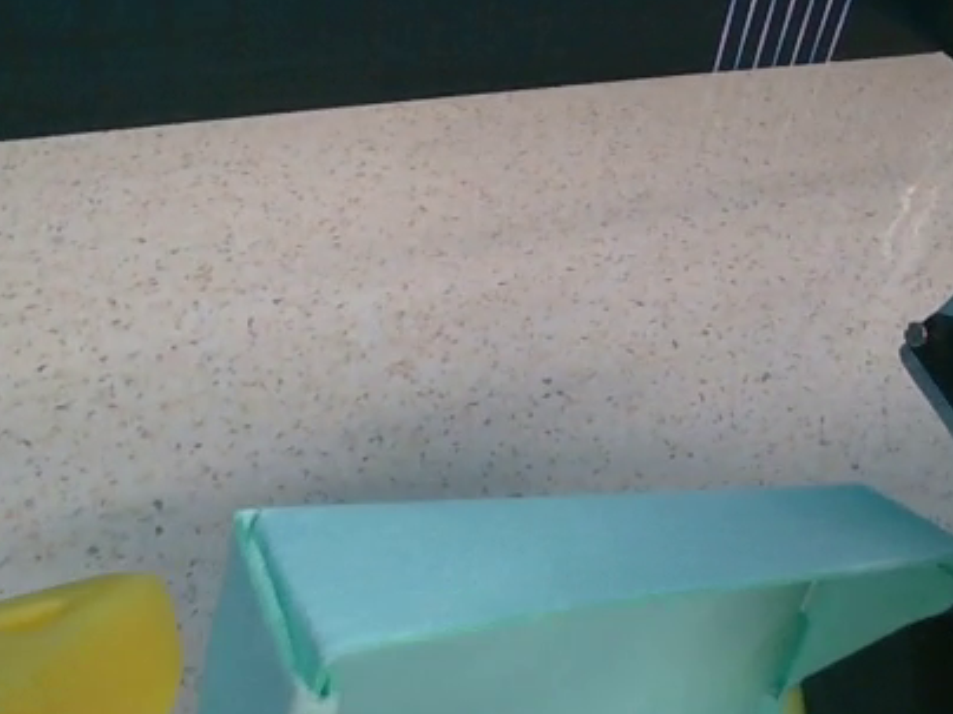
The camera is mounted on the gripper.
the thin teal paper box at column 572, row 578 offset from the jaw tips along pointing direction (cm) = 6.2
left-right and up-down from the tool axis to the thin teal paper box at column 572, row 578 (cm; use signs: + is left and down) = (0.2, 5.4)
